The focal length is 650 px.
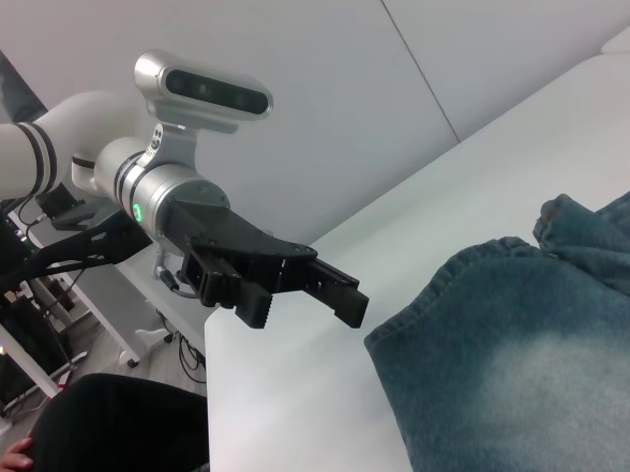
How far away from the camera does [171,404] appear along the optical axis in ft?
3.40

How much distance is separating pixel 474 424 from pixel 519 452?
0.120ft

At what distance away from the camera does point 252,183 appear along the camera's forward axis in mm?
794

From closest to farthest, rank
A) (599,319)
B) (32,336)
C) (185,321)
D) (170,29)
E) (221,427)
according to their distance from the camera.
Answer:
1. (599,319)
2. (221,427)
3. (170,29)
4. (185,321)
5. (32,336)

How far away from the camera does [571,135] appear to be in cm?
64.0

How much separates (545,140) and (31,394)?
3485 millimetres

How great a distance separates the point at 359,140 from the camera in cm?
80.7

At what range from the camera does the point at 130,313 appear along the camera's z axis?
282.4 cm

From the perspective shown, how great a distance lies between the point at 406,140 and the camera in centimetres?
82.0

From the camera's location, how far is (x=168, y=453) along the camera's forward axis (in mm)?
959

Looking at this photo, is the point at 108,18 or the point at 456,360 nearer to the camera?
the point at 456,360

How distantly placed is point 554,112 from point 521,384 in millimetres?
443

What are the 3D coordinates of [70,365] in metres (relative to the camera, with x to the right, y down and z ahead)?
(-1.295, 0.687, 3.497)

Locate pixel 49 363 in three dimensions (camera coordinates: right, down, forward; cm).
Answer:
(-139.1, 67.0, 347.4)

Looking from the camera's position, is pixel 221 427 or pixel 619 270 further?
pixel 221 427

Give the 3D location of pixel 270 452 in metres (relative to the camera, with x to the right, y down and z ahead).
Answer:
(-0.032, 0.156, 0.471)

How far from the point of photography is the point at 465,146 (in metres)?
0.81

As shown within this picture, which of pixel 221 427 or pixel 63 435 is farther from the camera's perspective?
pixel 63 435

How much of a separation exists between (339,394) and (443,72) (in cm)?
47.3

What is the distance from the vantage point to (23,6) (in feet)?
2.23

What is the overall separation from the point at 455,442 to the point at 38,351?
3480mm

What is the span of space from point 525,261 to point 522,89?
1.551 feet

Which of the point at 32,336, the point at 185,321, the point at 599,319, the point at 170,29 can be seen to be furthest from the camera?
the point at 32,336
